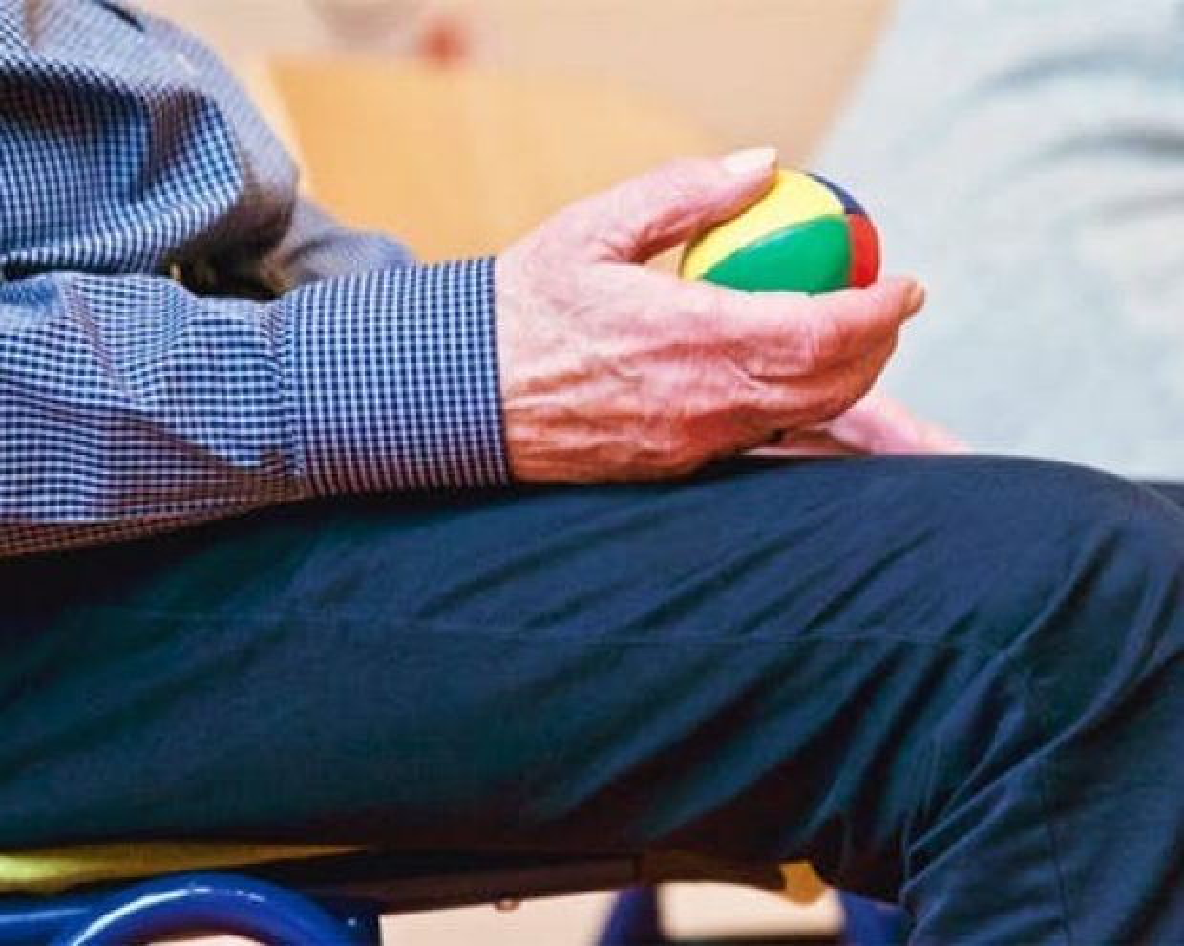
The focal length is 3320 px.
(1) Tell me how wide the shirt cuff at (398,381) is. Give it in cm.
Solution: Close to 7.8 cm.
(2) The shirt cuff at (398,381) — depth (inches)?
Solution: Approximately 44.7 in.
